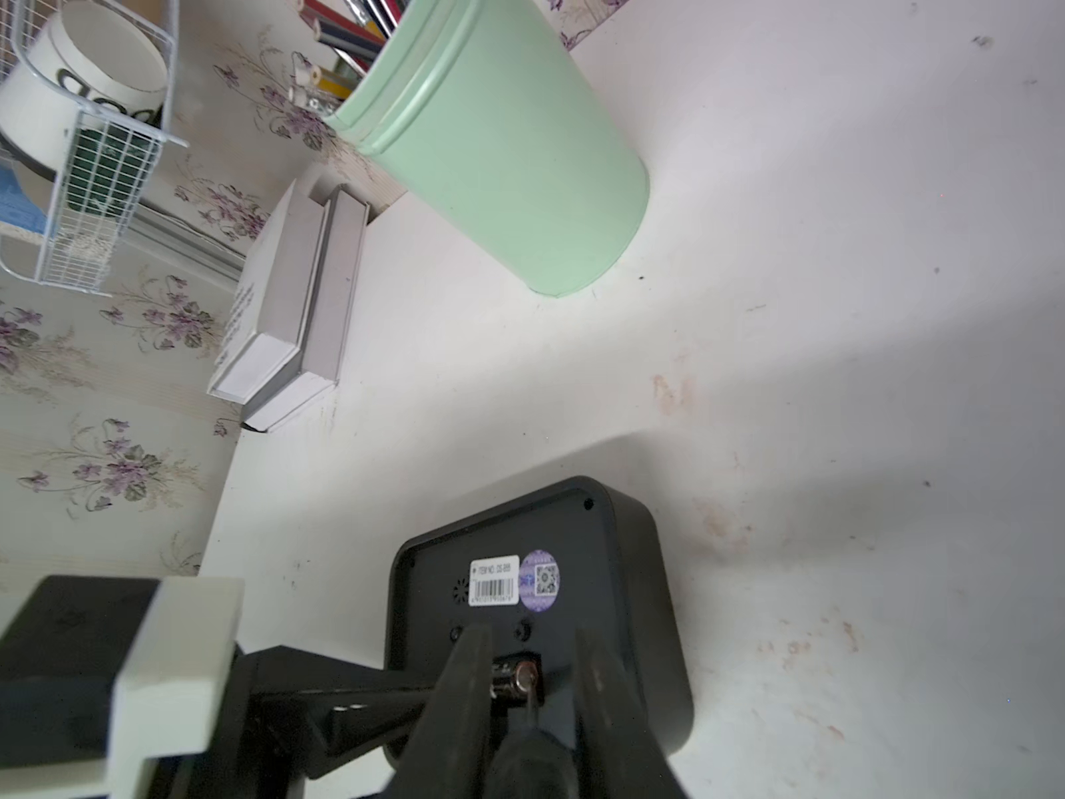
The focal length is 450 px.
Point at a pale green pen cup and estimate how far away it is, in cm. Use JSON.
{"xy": [474, 112], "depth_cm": 19.4}
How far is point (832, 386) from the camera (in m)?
0.176
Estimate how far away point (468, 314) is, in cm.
36.2
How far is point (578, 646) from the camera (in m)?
0.075
